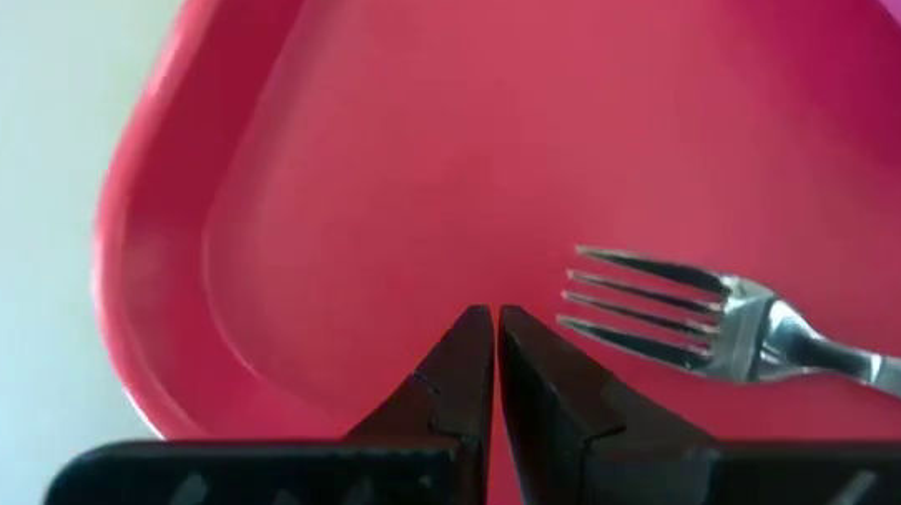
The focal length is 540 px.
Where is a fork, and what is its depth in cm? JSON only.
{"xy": [745, 339], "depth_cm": 14.9}
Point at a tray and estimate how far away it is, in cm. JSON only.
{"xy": [446, 103], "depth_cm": 17.1}
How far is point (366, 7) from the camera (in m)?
0.177
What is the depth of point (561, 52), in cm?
16.7
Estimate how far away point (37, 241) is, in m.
0.189
